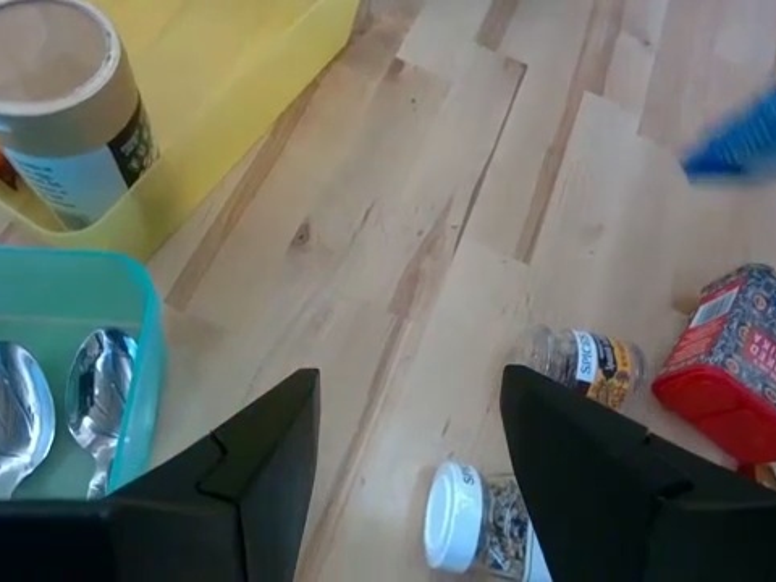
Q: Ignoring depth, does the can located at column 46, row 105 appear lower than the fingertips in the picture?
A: No.
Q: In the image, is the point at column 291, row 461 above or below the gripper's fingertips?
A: In the image, the point at column 291, row 461 is below the gripper's fingertips.
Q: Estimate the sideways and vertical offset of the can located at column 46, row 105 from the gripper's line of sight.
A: Correction is 12.0 cm to the left and 5.6 cm up.
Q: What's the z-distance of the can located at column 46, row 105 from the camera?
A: I'd estimate 17.8 cm.
